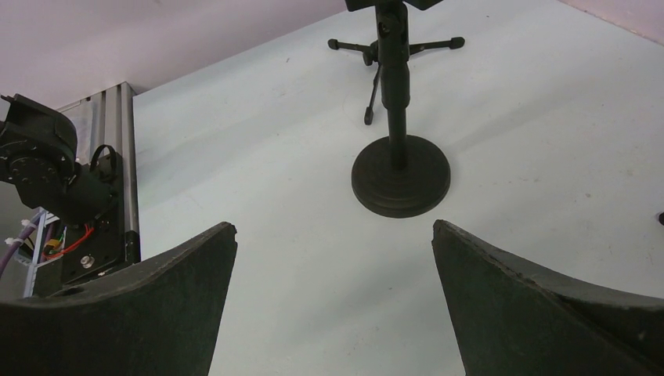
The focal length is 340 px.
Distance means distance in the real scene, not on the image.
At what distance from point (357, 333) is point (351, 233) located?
10.0 cm

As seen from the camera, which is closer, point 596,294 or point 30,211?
point 596,294

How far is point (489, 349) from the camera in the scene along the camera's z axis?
9.6cm

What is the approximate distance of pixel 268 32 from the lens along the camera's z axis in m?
0.675

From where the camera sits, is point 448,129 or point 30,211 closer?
point 448,129

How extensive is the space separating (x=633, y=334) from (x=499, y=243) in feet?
0.960

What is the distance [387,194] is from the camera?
36.0cm

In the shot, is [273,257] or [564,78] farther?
[564,78]

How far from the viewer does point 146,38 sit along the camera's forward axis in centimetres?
59.9

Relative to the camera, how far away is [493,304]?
9.4cm

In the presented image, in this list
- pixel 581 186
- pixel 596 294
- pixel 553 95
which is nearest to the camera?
pixel 596 294

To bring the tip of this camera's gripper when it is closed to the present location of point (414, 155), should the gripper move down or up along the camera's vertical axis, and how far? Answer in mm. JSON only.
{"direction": "up", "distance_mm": 55}

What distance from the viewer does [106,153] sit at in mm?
511

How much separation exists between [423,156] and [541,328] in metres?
0.320

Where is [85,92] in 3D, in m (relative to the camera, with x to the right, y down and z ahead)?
(-0.466, -0.181, 0.624)

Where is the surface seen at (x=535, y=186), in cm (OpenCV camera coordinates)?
(20.8, -0.3, 34.8)

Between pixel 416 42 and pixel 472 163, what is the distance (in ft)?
0.857

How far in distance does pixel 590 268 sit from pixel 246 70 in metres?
0.551

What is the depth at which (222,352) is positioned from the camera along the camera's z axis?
1.007ft

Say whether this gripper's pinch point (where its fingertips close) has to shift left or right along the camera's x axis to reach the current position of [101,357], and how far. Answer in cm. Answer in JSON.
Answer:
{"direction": "left", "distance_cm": 4.4}

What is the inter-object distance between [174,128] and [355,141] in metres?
0.292

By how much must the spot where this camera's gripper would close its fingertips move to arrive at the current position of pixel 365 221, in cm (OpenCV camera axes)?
(3.3, 1.7, 21.2)

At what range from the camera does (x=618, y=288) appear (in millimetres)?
277

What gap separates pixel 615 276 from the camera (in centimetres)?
28.3

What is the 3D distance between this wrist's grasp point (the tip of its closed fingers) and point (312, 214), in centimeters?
23.2

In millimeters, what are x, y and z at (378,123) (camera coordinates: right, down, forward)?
(58, -87, 445)

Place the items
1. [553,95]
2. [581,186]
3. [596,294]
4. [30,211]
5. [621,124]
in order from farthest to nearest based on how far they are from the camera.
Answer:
[30,211], [553,95], [621,124], [581,186], [596,294]
